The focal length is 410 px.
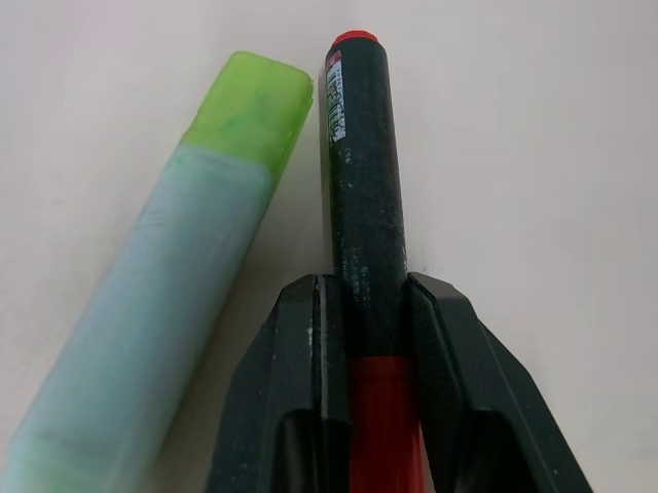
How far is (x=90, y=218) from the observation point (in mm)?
105

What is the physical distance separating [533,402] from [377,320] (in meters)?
0.031

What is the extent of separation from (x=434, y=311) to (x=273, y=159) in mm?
53

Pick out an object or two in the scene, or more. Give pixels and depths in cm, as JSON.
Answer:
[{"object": "highlighter", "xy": [175, 299], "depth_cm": 8.2}, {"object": "red marker", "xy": [365, 206], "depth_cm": 9.3}]

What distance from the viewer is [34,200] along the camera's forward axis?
10.5 cm

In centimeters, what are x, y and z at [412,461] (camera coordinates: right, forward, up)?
(1.7, 7.7, -4.1)

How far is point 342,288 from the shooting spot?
87 millimetres

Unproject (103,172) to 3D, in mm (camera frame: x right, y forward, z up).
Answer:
(-60, 110, 20)

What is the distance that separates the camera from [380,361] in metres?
0.080

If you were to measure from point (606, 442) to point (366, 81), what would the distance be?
0.106m

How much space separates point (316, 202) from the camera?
11.2 cm

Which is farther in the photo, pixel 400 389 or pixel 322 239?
pixel 322 239

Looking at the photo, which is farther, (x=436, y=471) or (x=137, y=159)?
(x=137, y=159)

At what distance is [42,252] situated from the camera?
100 mm

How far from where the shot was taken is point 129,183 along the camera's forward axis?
110 mm

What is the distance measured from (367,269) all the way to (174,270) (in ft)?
0.133

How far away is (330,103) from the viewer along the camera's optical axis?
4.20 inches
